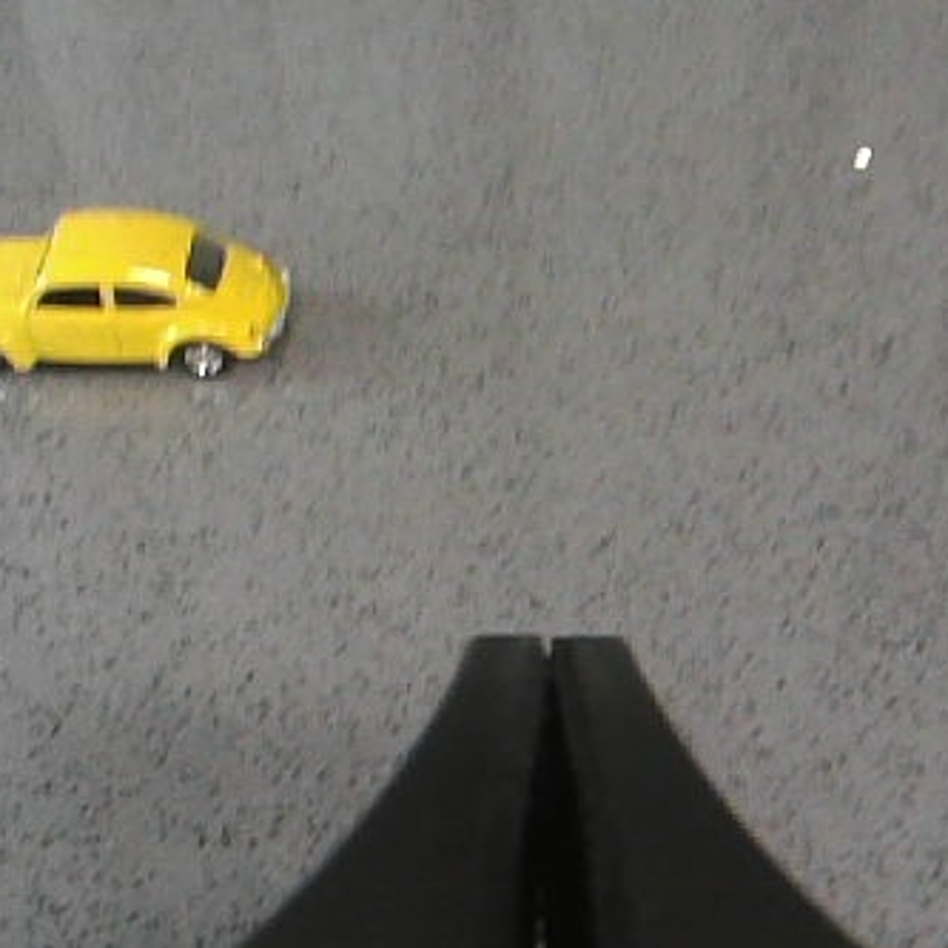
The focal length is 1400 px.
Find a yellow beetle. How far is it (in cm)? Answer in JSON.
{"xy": [109, 288], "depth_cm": 42.7}
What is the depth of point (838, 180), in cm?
52.1
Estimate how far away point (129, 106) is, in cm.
54.9
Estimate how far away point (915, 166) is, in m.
0.527
